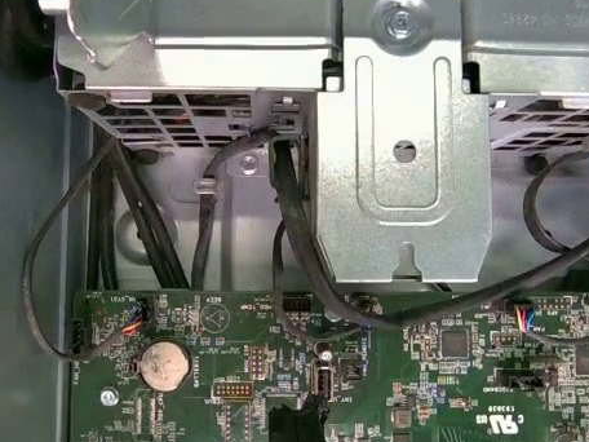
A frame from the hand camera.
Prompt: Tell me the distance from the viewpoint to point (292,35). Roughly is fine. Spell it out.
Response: One hundred forty-five millimetres.

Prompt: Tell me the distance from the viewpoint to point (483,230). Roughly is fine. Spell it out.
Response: One hundred forty-four millimetres.

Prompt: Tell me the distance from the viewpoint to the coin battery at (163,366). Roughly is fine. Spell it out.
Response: Two hundred ten millimetres.

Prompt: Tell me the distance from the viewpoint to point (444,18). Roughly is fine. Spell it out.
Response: One hundred forty-seven millimetres.

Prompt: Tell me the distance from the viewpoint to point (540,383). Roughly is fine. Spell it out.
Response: Two hundred seventeen millimetres.

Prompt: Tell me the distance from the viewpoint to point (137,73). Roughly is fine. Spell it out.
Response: One hundred forty-two millimetres.

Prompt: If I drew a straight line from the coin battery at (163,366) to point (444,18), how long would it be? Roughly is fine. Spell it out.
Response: One hundred sixty-five millimetres.

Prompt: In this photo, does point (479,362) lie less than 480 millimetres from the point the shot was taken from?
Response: Yep.

